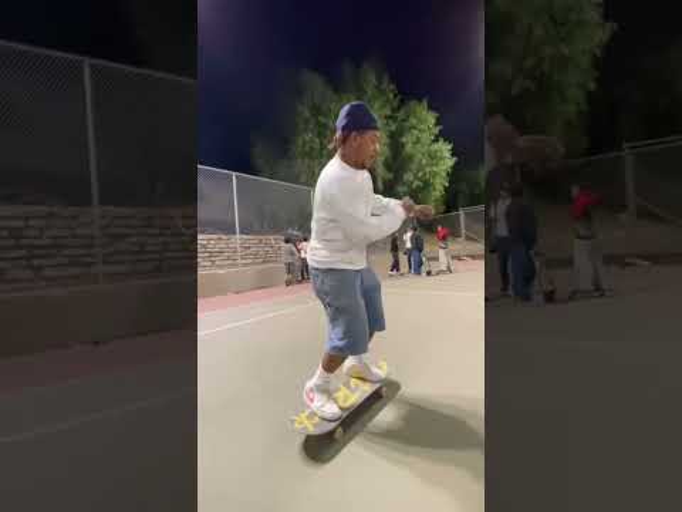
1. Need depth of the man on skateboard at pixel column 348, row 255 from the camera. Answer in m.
2.88m
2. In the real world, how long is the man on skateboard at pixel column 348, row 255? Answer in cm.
167cm
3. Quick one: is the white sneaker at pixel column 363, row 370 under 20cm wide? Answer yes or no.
Yes
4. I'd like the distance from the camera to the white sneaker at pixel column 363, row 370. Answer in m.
3.02m
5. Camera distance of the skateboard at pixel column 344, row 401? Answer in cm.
298cm
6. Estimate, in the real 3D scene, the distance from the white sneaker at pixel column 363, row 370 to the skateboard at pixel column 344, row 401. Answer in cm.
20cm
